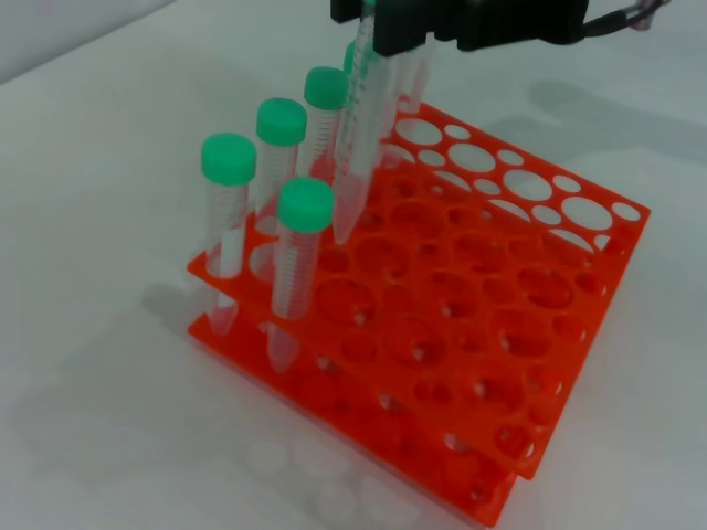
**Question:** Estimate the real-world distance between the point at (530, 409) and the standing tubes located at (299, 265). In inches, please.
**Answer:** 4 in

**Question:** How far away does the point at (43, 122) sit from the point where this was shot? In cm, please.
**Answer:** 42 cm

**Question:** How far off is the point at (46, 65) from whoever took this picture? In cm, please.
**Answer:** 46 cm

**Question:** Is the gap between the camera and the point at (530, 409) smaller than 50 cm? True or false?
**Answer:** True

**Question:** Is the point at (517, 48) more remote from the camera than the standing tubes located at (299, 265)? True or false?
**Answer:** True

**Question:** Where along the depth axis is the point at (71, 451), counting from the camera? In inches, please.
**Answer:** 11 in

